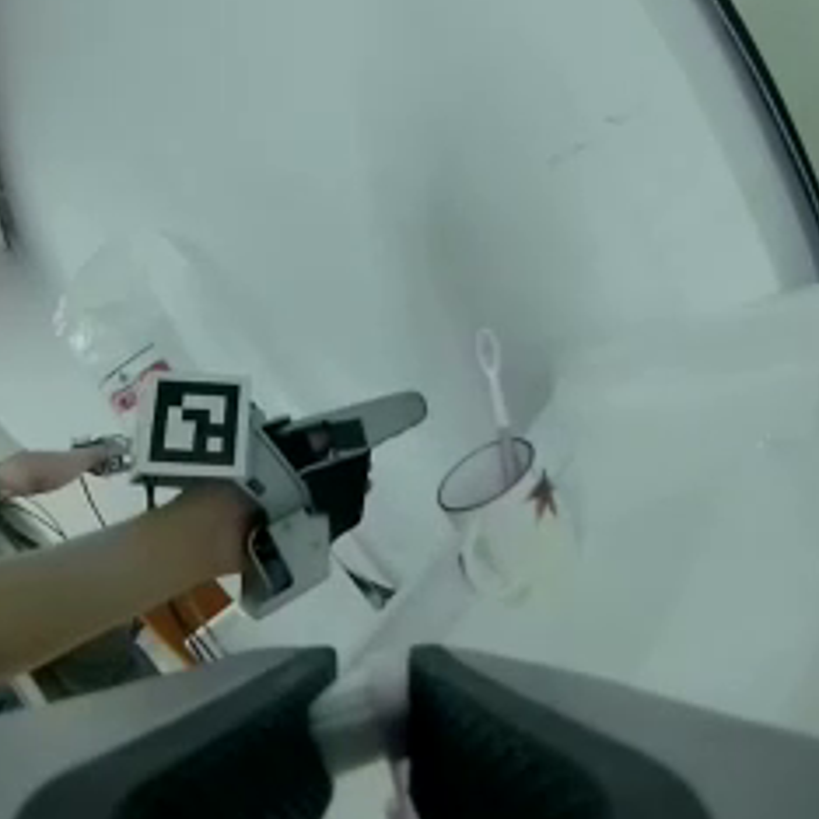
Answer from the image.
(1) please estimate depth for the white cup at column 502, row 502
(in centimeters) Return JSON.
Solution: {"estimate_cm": 32.6}
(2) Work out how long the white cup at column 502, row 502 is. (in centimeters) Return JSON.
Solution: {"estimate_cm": 10.8}
